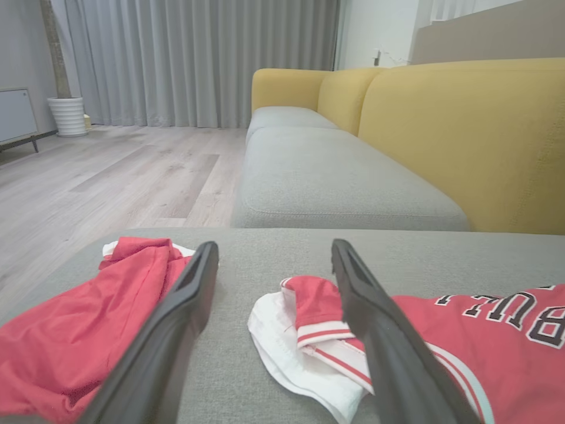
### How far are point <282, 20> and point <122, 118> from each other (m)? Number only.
2.29

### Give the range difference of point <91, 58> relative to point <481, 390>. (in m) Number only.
3.11

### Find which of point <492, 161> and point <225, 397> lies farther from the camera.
point <492, 161>

